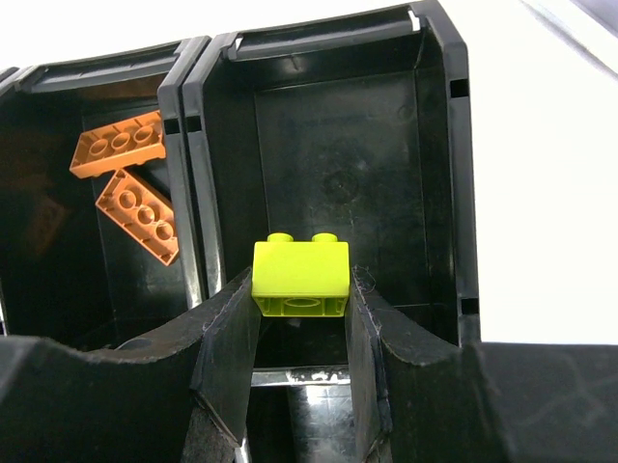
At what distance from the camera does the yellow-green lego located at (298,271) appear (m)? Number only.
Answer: 0.133
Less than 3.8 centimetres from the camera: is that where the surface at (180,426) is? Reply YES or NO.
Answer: NO
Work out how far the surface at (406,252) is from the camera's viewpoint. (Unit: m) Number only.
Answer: 0.233
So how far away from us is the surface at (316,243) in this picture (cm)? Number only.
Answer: 13.7
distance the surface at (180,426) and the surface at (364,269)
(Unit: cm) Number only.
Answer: 18.1
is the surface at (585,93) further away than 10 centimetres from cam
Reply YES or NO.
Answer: YES
